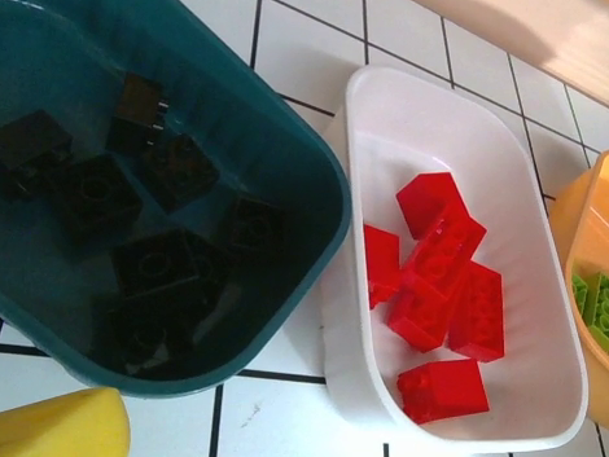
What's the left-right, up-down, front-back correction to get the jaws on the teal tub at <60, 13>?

left: 0.18 meters / up: 0.05 meters / forward: 0.24 meters

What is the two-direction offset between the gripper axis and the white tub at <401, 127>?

right: 0.02 meters / down: 0.03 meters

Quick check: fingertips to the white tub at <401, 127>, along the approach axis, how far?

0.32 meters

